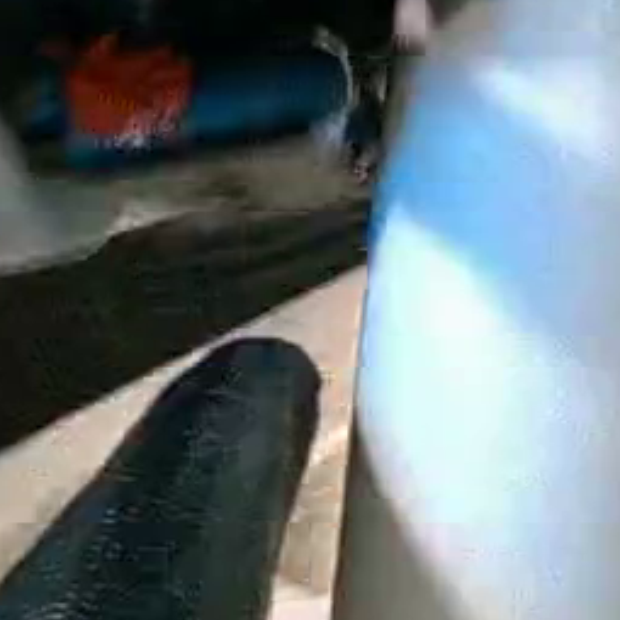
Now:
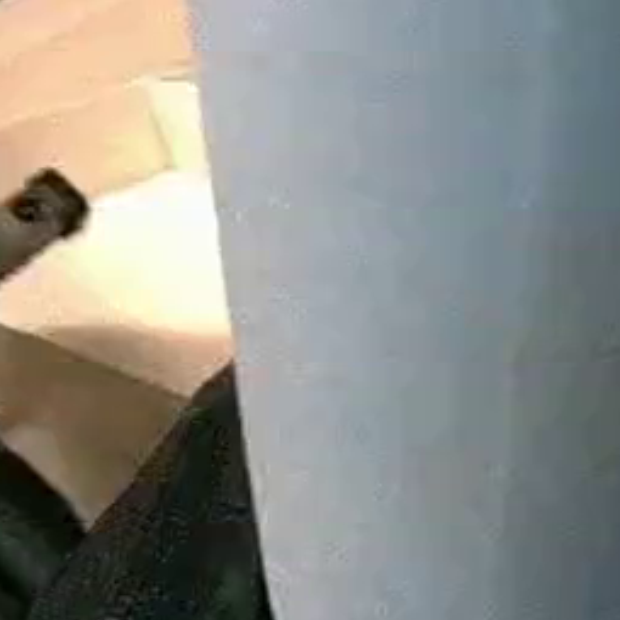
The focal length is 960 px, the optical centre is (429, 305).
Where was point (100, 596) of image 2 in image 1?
on the gripper
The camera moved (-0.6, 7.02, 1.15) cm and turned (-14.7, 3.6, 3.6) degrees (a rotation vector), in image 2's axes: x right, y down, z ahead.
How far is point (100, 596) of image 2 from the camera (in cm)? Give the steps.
Same point in image 1: it moves with the camera, so can't triangulate
Estimated depth ≈ 7.1 cm
